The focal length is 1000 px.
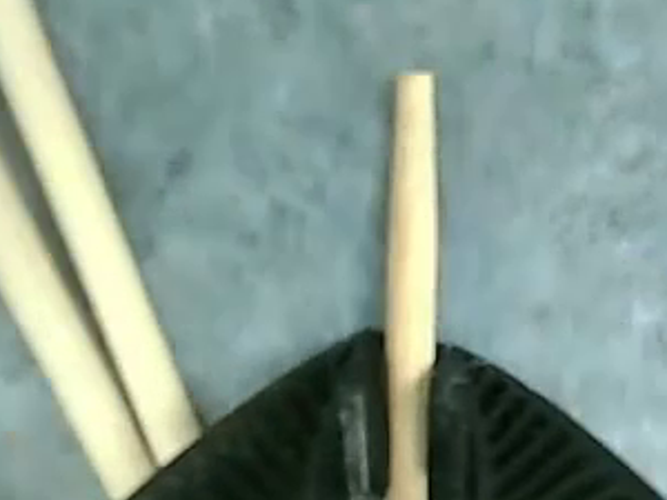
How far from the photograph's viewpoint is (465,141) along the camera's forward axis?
0.111 metres

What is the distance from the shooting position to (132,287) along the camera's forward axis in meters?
0.120

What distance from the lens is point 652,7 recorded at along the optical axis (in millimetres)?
103

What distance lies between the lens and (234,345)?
0.405ft

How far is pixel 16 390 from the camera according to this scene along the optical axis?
5.07 inches

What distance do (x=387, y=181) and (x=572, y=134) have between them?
0.071ft

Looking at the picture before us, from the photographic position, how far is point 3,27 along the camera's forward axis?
0.357 ft

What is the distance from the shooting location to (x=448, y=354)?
0.386 feet

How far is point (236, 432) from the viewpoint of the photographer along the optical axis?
10.7 cm

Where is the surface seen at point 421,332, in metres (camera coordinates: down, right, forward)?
(0.010, 0.010, 0.117)

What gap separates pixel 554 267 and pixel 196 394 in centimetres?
4.6

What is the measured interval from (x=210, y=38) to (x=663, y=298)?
0.060m

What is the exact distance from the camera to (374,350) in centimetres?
11.8

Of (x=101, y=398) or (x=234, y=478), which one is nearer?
(x=234, y=478)

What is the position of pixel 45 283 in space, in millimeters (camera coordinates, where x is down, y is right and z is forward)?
(4, -33, 122)

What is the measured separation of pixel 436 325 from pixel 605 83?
0.035 m

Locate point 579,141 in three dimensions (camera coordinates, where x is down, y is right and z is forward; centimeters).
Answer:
(-1.2, 2.7, 10.9)

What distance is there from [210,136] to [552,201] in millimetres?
39

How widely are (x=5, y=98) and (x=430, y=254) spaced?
0.049 metres
